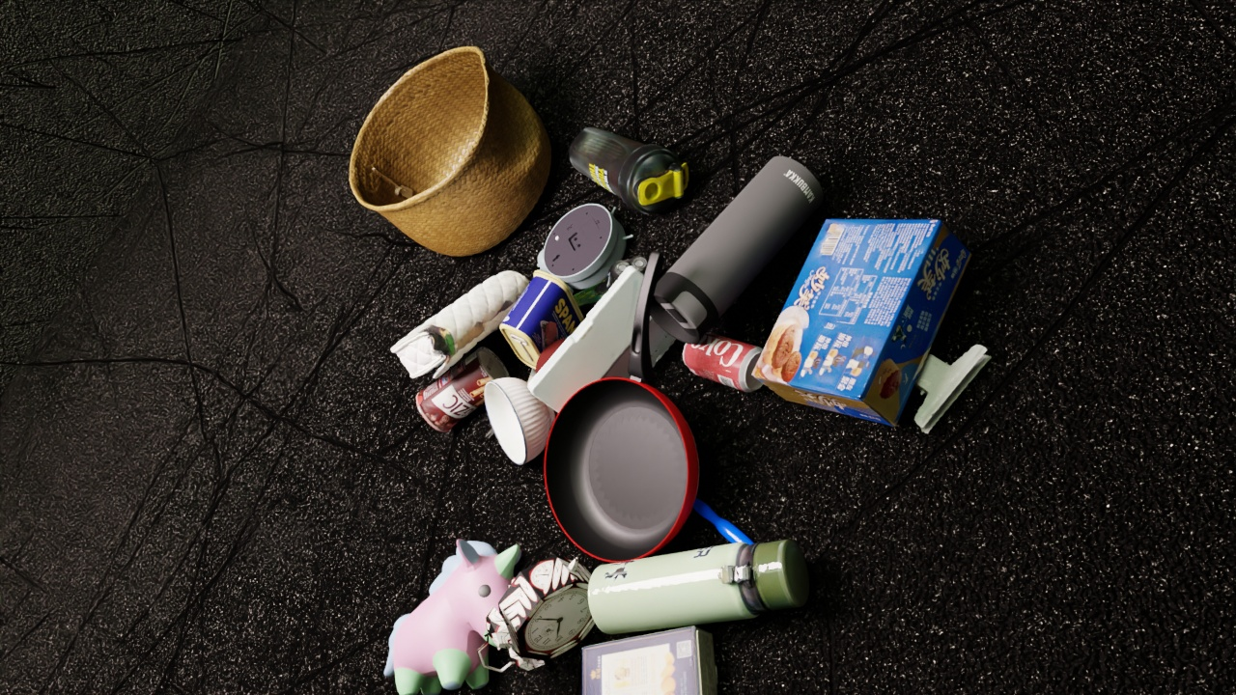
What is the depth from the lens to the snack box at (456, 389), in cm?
127.9
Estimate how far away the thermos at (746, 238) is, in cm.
105.4
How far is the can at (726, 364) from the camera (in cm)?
104.2
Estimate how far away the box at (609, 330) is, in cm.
109.2
